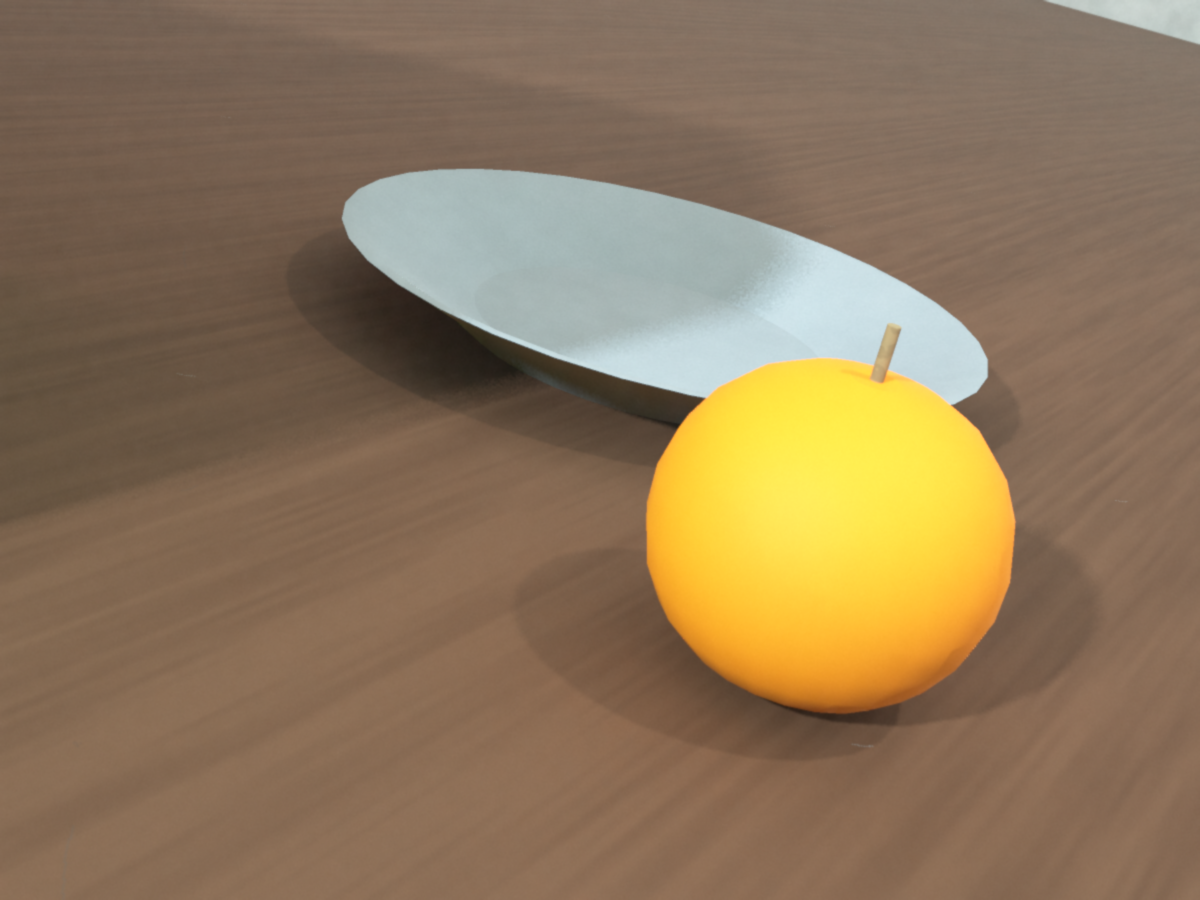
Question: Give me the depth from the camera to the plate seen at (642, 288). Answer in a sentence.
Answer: The estimated depth of the plate seen at (642, 288) from the camera is 465 mm.

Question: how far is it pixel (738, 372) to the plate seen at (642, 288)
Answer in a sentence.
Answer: distance from pixel (738, 372) to the plate seen at (642, 288) is roughly 64 mm

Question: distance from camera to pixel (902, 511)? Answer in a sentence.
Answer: The estimated depth of pixel (902, 511) from the camera is 235 mm.

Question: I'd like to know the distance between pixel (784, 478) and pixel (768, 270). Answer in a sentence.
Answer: The Euclidean distance from pixel (784, 478) to pixel (768, 270) measures 255 mm.

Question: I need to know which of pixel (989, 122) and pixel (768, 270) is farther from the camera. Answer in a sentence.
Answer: Comparing how far pixel (989, 122) and pixel (768, 270) are from the camera, the farther is pixel (989, 122).

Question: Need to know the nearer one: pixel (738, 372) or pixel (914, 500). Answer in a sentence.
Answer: In the depth comparison of pixel (738, 372) and pixel (914, 500), the closer one is pixel (914, 500).

